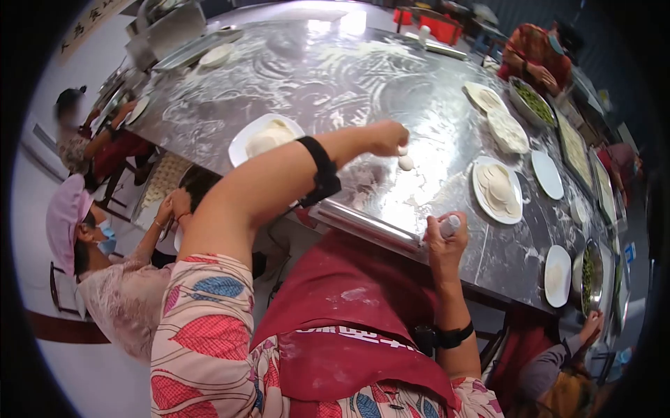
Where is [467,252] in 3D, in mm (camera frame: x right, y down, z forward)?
(284, 82, 403)

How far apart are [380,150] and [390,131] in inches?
1.42

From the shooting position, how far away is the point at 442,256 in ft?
1.020

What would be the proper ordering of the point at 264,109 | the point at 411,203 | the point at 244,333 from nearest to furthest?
1. the point at 244,333
2. the point at 411,203
3. the point at 264,109

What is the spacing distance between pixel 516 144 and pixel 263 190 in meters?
0.673

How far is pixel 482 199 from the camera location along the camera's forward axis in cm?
42.5

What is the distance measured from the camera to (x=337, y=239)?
18.71 inches

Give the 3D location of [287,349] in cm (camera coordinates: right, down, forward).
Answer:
(-6.2, 16.3, 21.8)

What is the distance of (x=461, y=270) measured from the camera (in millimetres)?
389

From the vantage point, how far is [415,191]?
446 millimetres

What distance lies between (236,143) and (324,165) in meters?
0.328

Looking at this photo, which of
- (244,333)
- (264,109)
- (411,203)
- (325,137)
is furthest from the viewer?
(264,109)

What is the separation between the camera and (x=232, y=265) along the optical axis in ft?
0.544

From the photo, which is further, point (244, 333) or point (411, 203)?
point (411, 203)

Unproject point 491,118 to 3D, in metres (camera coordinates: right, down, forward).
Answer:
(0.451, -0.287, 0.464)

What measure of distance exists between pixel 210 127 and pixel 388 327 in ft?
2.215

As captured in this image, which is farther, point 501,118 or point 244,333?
point 501,118

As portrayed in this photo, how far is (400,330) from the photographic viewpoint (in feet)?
1.071

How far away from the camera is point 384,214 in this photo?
1.406 ft

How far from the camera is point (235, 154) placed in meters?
0.448

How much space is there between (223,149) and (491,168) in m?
0.706

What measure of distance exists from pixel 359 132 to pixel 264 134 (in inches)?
11.10

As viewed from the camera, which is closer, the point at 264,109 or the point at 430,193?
the point at 430,193
